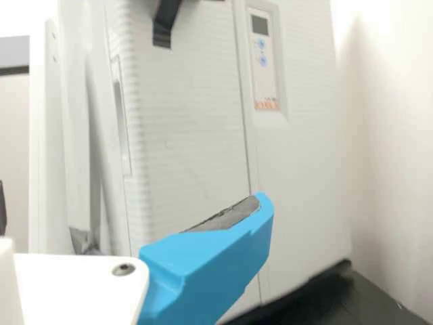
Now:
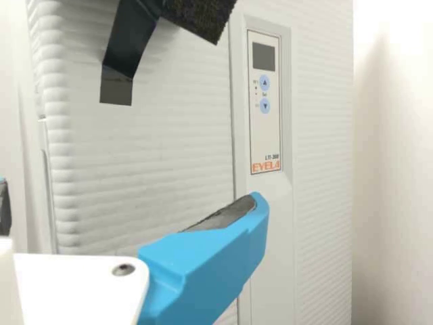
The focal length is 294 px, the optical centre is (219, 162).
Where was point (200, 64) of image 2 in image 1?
[215, 27]
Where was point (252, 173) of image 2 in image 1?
[256, 109]
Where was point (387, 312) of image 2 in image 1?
[382, 243]
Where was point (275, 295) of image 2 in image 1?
[280, 208]
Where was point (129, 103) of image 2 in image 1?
[170, 49]
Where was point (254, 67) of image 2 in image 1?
[253, 32]
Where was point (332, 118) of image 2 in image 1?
[318, 76]
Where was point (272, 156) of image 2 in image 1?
[271, 99]
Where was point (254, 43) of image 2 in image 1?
[252, 15]
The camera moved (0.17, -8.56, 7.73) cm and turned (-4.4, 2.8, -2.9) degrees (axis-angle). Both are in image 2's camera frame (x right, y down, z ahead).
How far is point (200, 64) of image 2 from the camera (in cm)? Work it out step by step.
In image 1: (215, 27)
Lens distortion: small
Corrected for the turn = (215, 27) rotated by (4.4, -2.8, 2.9) degrees = (208, -2)
Shift in y = -2 - 64 = -66 px
Pixels from centre = -2 - 162 = -164 px
Depth = (focal length × move down - pixels from centre × move ahead) / shift = (294 × (-8.56) - (-164) × 7.73) / (-66) = (-2516.64 - (-1267.72)) / (-66) = -1248.92 / (-66) = 18.9 cm
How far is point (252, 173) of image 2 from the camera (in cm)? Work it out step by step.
In image 1: (256, 109)
Lens distortion: small
Corrected for the turn = (256, 109) rotated by (4.4, -2.8, 2.9) degrees = (245, 87)
Shift in y = 87 - 173 = -86 px
Pixels from centre = 87 - 162 = -75 px
Depth = (focal length × move down - pixels from centre × move ahead) / shift = (294 × (-8.56) - (-75) × 7.73) / (-86) = (-2516.64 - (-579.75)) / (-86) = -1936.89 / (-86) = 22.5 cm
